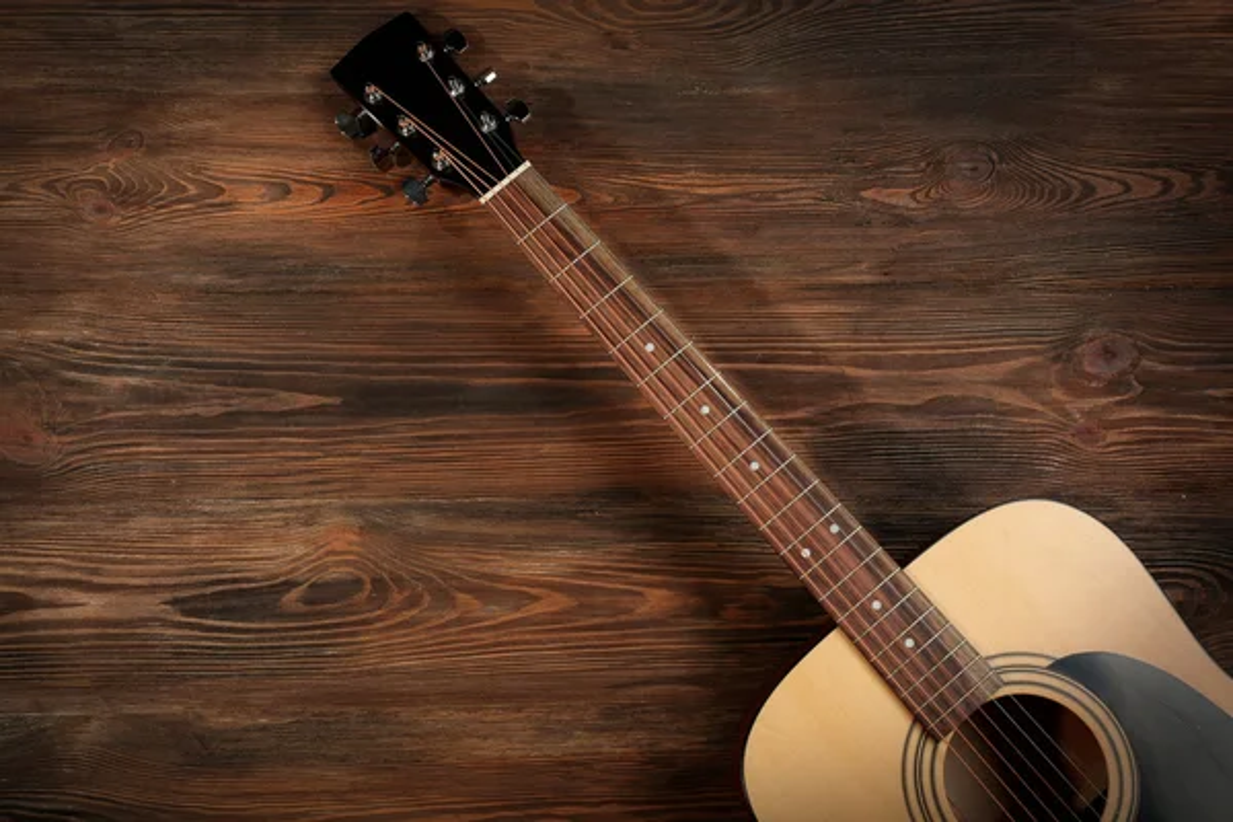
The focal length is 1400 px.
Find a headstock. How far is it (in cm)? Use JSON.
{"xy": [428, 109], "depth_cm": 92.2}
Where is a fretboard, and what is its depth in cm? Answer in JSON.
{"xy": [755, 465], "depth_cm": 89.8}
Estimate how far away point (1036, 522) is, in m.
0.908
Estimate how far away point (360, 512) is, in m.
1.014
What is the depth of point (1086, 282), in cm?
101.4
